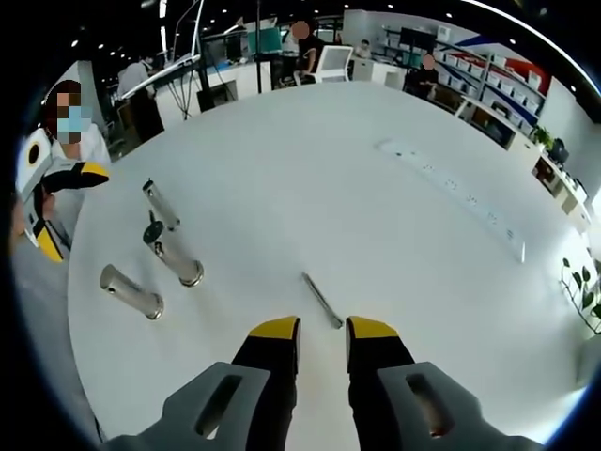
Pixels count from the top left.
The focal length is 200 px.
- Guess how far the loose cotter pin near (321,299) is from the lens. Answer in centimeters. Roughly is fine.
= 15
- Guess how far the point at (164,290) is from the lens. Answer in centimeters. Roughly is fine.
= 14
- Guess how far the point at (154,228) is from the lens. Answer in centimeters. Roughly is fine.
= 10
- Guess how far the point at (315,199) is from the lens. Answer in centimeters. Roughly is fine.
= 21
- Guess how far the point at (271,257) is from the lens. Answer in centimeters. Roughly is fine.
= 17
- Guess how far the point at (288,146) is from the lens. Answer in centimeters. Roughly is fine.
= 29
